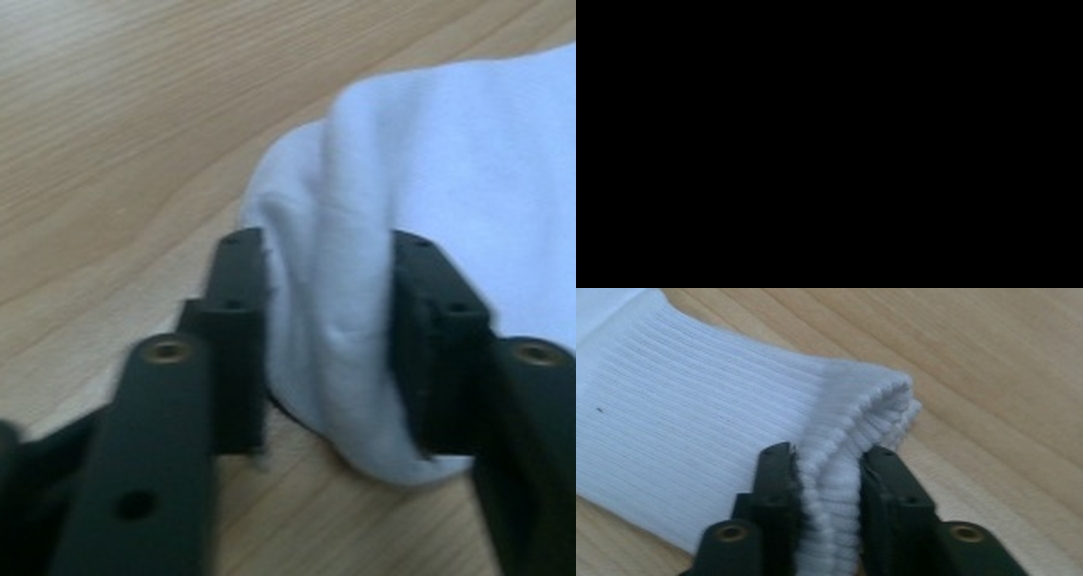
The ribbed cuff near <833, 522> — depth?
0.087 m

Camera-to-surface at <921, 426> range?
0.119 m

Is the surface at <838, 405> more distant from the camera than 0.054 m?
yes

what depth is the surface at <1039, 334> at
0.139 m

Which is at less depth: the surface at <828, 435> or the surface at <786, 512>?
the surface at <786, 512>

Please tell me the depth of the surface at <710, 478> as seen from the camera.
0.100 m

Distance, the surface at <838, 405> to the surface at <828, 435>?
0.010 m

